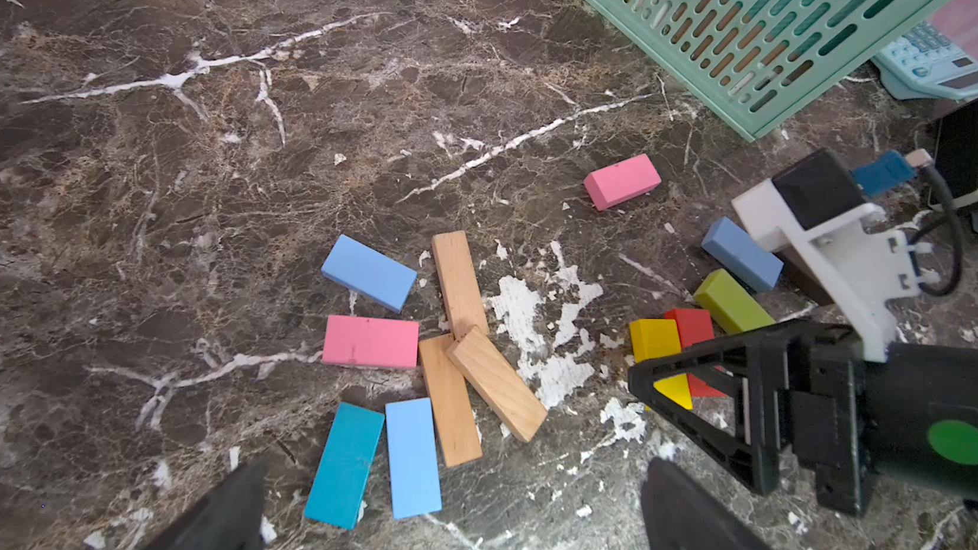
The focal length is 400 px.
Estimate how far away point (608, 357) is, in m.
0.298
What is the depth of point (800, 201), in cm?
19.5
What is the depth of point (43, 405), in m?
0.233
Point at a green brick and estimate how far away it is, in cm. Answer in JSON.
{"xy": [734, 310], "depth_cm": 31.0}
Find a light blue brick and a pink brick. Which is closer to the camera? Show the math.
Light blue brick: pixel (356, 266), depth ≈ 27.7 cm
Pink brick: pixel (620, 182), depth ≈ 33.4 cm
Comparison: 27.7 < 33.4
Answer: light blue brick
